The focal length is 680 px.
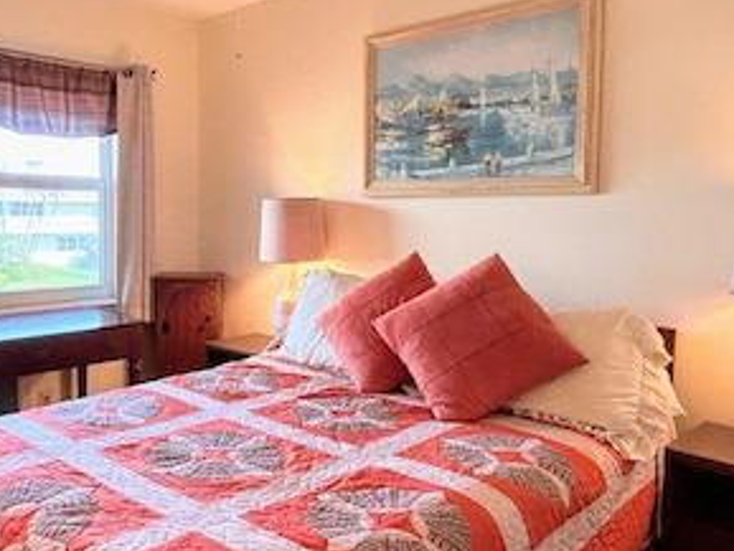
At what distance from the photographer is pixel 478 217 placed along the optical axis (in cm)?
295

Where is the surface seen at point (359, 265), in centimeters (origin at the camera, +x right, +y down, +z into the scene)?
(-6, -5, 331)

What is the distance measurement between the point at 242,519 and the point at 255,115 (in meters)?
2.74

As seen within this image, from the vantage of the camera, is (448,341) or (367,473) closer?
(367,473)

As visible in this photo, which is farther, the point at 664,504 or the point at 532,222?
the point at 532,222

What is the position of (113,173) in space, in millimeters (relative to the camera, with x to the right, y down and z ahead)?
(-1435, -571, 3608)

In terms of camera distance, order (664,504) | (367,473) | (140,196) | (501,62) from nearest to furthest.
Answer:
1. (367,473)
2. (664,504)
3. (501,62)
4. (140,196)

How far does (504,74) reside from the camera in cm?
281

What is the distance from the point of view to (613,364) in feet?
7.30

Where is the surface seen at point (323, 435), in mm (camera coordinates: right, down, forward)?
(-136, 445, 1916)

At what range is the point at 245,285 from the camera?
12.7ft

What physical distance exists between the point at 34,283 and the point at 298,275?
54.8 inches

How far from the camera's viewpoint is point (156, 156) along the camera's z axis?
3.77 m

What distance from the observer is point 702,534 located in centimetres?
213

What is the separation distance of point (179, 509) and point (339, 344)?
1.16 m

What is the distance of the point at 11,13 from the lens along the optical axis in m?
3.03

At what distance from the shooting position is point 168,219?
154 inches

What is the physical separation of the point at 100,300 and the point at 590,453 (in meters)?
2.71

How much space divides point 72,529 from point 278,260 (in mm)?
2033

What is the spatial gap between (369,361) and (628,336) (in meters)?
0.82

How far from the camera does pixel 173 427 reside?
6.17 feet

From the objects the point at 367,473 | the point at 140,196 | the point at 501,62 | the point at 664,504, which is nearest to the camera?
the point at 367,473
